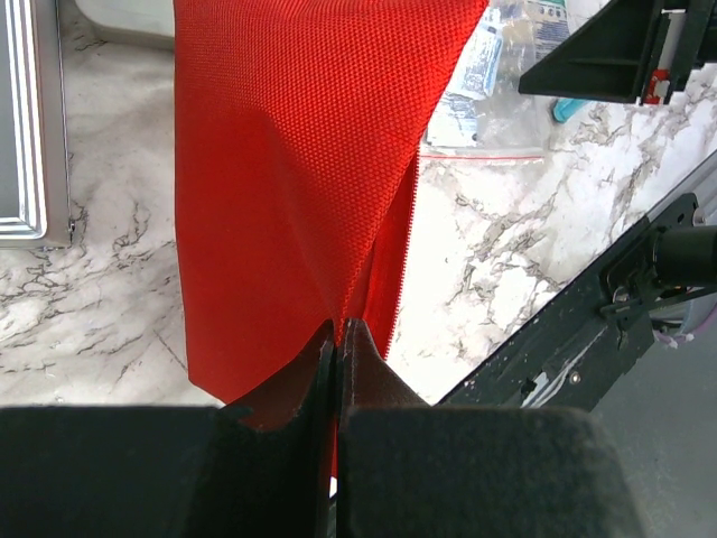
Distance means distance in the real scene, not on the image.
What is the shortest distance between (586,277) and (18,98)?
1.423 feet

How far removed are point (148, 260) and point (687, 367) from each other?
0.59 m

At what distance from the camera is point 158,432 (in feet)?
0.10

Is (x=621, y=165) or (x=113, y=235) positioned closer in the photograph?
(x=113, y=235)

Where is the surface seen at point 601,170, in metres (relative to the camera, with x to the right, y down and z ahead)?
(0.233, -0.102, 0.427)

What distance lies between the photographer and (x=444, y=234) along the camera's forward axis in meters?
0.33

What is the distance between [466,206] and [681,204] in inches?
12.73

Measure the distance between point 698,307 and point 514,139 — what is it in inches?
14.13

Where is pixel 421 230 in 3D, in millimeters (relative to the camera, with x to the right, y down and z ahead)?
(43, -32, 319)

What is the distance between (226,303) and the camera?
17.2cm

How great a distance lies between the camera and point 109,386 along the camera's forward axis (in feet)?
0.73

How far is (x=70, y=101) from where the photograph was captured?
0.21 metres

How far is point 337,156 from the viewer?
0.11m

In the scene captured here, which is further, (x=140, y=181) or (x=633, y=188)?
(x=633, y=188)

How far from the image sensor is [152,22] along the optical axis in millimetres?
198

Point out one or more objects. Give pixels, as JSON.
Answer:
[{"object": "red fabric pouch", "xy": [292, 167]}]

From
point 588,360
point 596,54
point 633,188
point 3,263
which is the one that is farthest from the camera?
point 633,188

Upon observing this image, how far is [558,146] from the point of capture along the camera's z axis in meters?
0.39
